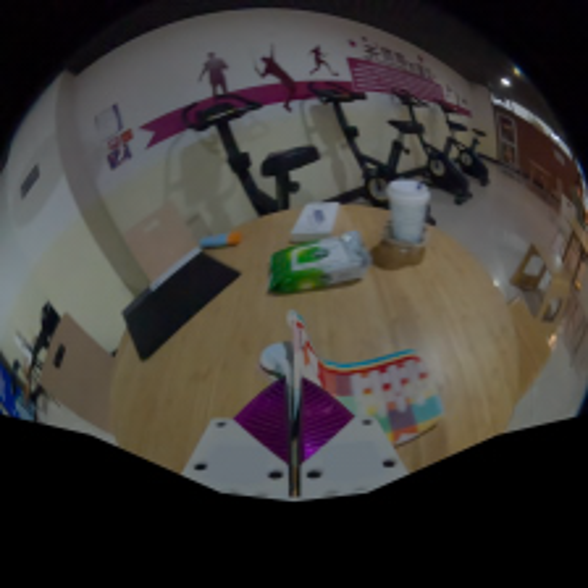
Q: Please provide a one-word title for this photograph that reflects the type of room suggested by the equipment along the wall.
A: Gym
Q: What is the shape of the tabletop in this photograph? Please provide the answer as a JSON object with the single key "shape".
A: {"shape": "round"}
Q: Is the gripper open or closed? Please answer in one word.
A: Closed
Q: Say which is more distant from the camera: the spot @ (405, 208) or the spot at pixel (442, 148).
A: The spot at pixel (442, 148).
